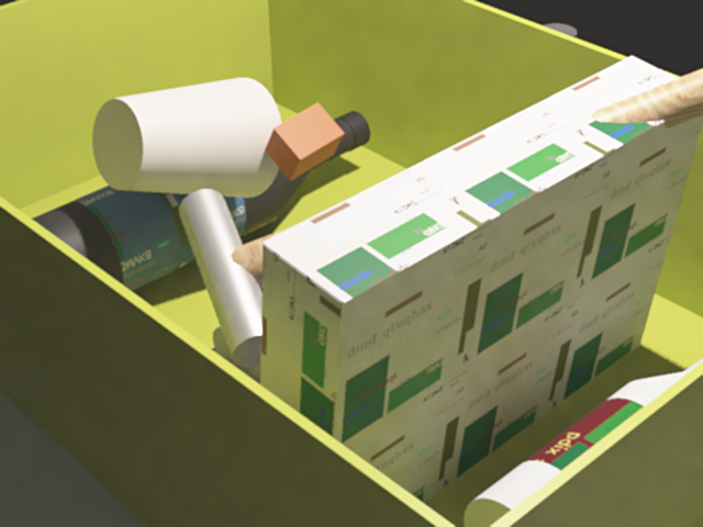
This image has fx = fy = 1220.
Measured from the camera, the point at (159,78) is 103.5 centimetres away.
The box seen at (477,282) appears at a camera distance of 62.7 centimetres.
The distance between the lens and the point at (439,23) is 93.6 centimetres.
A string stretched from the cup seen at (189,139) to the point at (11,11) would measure 21.7 centimetres.
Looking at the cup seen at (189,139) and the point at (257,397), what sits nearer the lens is the point at (257,397).
